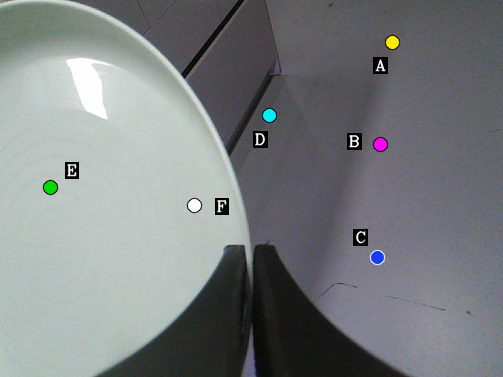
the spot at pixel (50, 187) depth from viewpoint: 0.2 m
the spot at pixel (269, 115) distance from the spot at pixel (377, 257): 0.9 m
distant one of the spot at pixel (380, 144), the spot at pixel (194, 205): The spot at pixel (380, 144)
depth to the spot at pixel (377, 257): 1.1 m
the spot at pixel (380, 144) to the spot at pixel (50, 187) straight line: 1.4 m
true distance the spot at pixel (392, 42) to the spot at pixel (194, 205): 2.0 m
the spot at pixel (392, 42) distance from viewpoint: 1.9 m
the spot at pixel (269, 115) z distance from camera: 1.8 m
